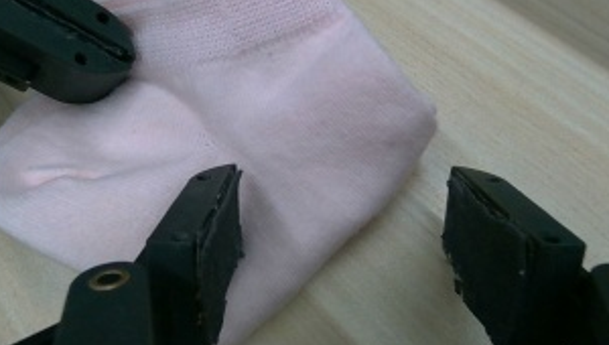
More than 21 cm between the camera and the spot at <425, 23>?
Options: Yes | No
No
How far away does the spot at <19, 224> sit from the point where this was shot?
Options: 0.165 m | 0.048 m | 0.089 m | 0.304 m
0.089 m
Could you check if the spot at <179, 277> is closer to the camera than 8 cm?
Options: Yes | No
Yes
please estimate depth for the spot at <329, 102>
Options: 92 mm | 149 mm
92 mm
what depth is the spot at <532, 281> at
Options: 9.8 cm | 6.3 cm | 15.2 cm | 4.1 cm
6.3 cm
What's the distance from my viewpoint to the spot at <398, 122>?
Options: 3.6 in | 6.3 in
3.6 in
